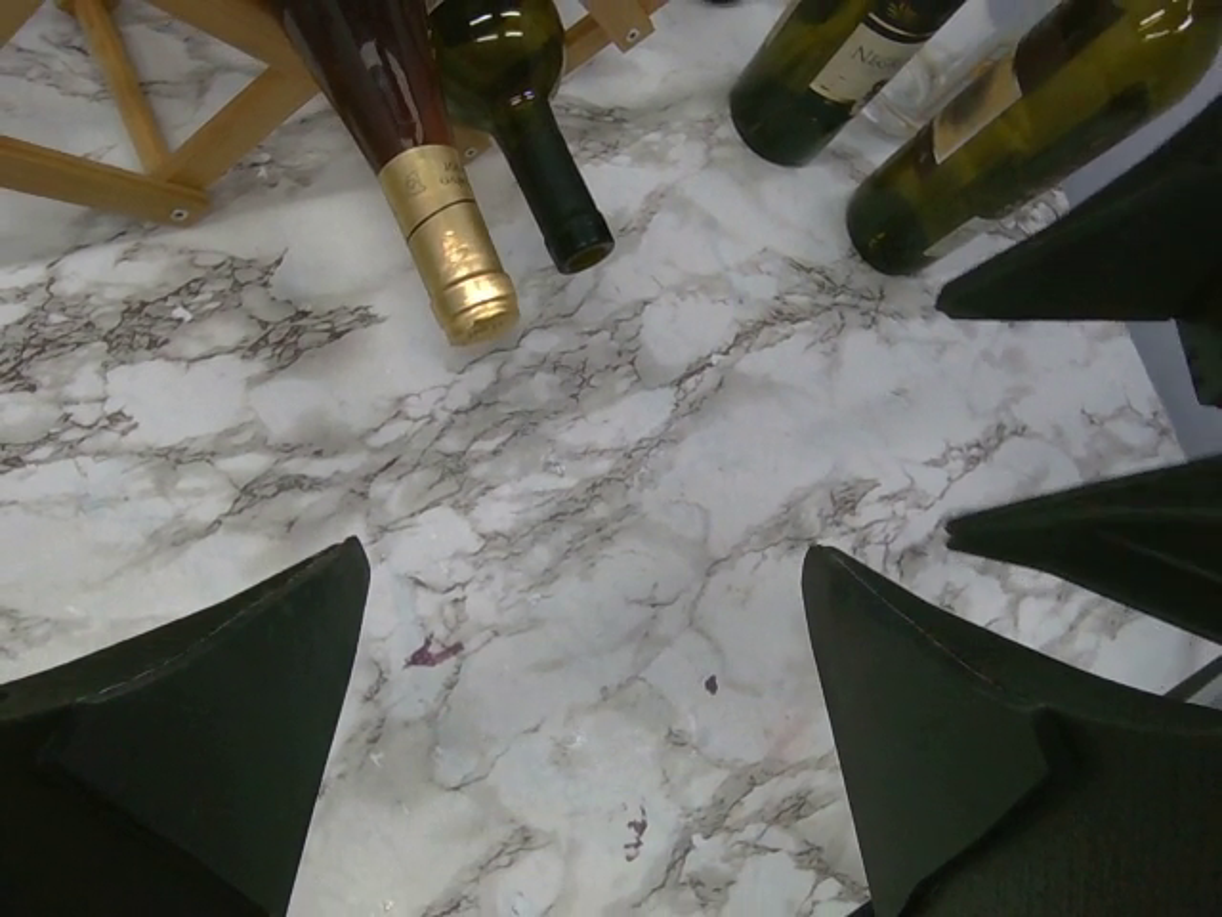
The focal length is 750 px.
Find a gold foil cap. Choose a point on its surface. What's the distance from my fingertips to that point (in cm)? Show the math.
Where the fingertips would meet: pixel (583, 562), depth ≈ 14.9 cm
Gold foil cap: pixel (426, 186), depth ≈ 25.0 cm
Forward = object depth - fingertip depth = 25.0 - 14.9 = 10.1 cm
Right of the fingertips ≈ -5.7 cm
Down from the fingertips ≈ -11.3 cm
Total distance = √(forward² + right² + down²) = √(10.1² + (-5.7)² + (-11.3)²) = 16.2 cm
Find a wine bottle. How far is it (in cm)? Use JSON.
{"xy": [1100, 65], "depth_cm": 35.1}
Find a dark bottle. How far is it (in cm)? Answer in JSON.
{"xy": [833, 52], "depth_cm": 41.4}
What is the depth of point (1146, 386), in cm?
58.5
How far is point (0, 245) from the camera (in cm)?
33.0
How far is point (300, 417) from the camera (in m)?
0.358
